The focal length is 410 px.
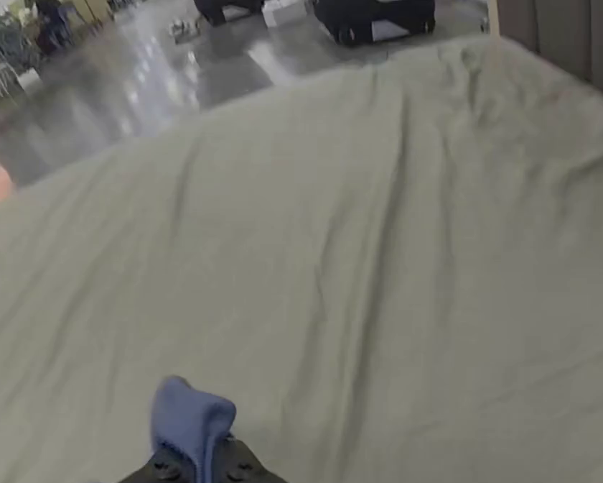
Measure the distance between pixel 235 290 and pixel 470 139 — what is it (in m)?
0.43

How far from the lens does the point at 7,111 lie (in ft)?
13.09

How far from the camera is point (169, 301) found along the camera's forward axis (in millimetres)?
496

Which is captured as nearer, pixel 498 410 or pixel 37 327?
pixel 498 410

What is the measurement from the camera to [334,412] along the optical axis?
35.8cm

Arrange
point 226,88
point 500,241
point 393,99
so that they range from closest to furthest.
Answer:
1. point 500,241
2. point 393,99
3. point 226,88

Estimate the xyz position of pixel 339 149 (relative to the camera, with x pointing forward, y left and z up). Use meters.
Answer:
(0.659, -0.065, 0.147)

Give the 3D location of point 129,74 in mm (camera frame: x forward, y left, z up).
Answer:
(3120, 1402, 1475)

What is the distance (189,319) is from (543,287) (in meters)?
0.41

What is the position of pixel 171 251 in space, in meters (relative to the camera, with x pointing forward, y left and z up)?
(0.565, 0.185, -0.014)

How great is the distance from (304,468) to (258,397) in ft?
0.29

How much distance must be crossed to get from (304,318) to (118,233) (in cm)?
36.9

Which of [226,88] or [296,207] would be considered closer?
[296,207]

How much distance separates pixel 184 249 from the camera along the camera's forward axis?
0.56 m

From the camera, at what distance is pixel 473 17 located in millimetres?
2318

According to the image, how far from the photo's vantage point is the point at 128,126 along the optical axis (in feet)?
7.36

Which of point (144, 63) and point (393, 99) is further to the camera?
point (144, 63)

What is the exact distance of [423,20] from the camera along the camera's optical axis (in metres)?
2.15

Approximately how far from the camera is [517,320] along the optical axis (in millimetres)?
386

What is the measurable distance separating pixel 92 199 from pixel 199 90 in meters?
1.81

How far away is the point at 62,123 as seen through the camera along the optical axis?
2763 millimetres

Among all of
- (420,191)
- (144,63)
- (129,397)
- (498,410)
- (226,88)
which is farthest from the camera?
(144,63)

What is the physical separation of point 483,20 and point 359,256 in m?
2.55
